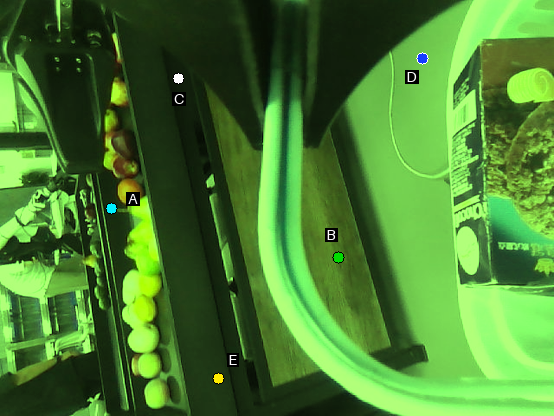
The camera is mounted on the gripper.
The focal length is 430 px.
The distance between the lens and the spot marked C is 1.126 metres.
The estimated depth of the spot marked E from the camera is 1.001 metres.
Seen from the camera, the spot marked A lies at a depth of 1.563 metres.
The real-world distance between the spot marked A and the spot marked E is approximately 0.851 metres.
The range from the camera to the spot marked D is 1.229 metres.
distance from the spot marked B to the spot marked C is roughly 0.686 metres
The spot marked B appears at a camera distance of 1.319 metres.
